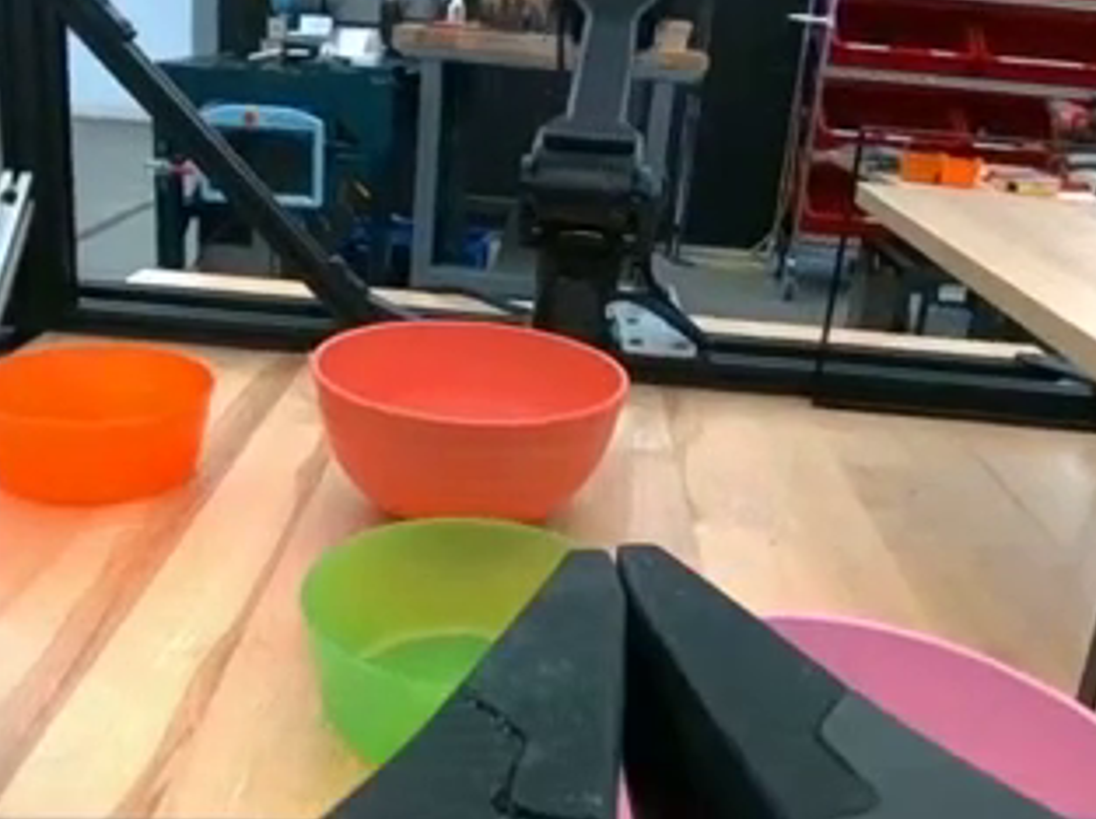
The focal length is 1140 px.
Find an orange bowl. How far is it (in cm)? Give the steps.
Location: (456, 425)
Edge pixels: (322, 416), (616, 425)
Span in the image = √((616 − 322)² + (425 − 416)²) = 294 px
Physical span ≈ 12.6 cm
Depth = focal length × physical span ÷ span in the image = 1140 × 12.6 ÷ 294 = 48.9 cm
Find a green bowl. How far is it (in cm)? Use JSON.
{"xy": [414, 589], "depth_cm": 42.6}
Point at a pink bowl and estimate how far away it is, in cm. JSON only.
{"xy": [975, 705], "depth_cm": 30.2}
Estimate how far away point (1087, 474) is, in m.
0.65
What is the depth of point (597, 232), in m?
0.72
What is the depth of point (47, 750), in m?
0.35
